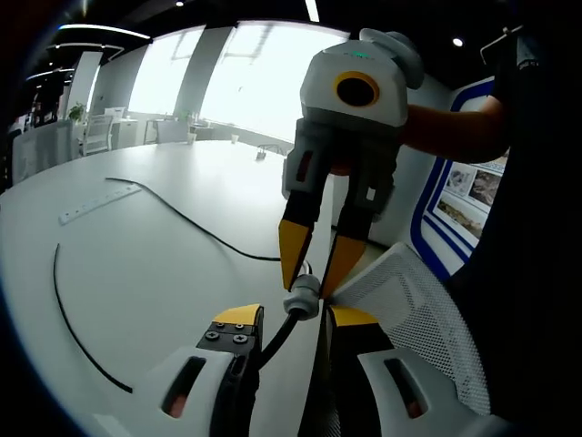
Of the spot at [210, 94] and the spot at [340, 240], the shallower in depth is the spot at [340, 240].
Of the spot at [386, 247] and the spot at [275, 322], the one sitting further away is the spot at [386, 247].
The camera is separated from the spot at [268, 116] by 2.40 m.
